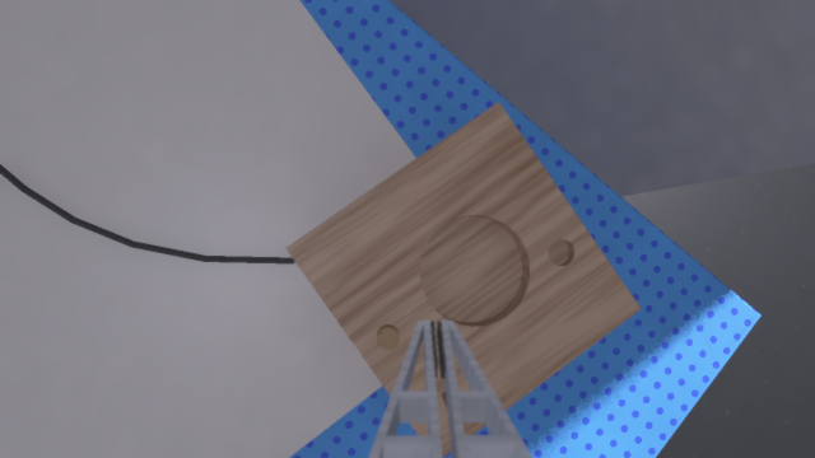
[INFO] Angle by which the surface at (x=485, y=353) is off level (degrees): 0
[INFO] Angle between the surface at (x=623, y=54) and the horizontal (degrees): 90
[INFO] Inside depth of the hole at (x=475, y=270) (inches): 0.4
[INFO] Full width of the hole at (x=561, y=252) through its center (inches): 0.5
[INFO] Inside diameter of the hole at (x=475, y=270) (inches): 2.0
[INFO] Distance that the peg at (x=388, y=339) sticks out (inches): 0.3
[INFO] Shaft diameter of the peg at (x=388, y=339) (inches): 0.4
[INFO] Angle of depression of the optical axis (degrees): 86
